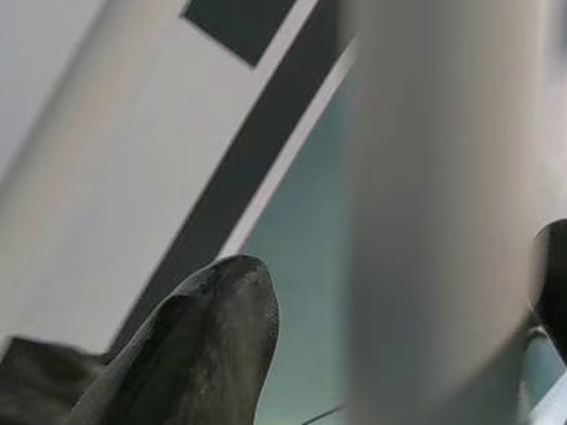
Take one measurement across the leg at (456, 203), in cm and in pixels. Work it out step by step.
Real size: about 2.9 cm
Opposite edges: (353, 199), (541, 208)
Apparent size = sqrt((541 - 353)^2 + (208 - 199)^2) = 188 px
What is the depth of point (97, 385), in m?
0.067
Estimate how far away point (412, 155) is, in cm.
8.4
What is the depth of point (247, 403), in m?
0.086
